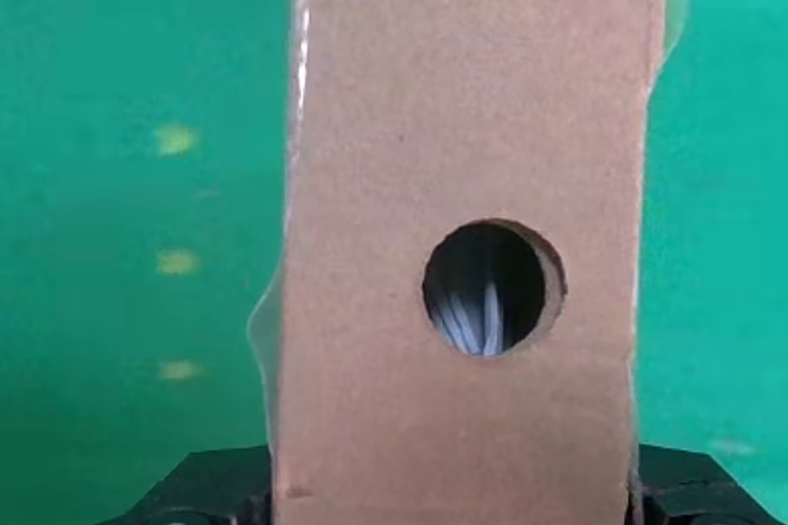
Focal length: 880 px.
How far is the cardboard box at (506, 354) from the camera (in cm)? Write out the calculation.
Real span: about 4.9 cm
Endpoints: (281, 344), (630, 361)
Apparent span = sqrt((630 - 281)^2 + (361 - 344)^2) = 349 px
Distance = focal length * real span / apparent span = 880 * 4.9 / 349 = 12.4 cm
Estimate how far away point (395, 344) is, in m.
0.123
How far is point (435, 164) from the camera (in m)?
0.123
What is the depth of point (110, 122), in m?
0.451
